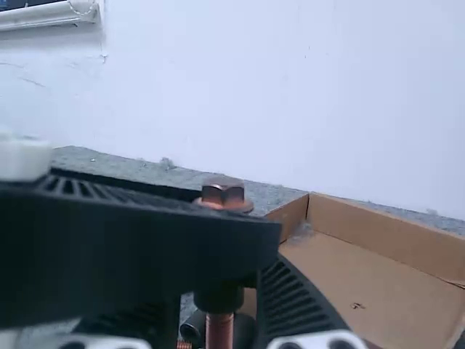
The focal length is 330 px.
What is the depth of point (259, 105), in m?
0.491
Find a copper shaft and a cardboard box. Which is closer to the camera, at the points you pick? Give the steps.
Copper shaft: pixel (220, 323), depth ~ 12.1 cm
Cardboard box: pixel (389, 272), depth ~ 29.8 cm
Comparison: 12.1 < 29.8
Closer: copper shaft
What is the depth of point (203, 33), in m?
0.500
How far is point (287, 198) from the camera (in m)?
0.469
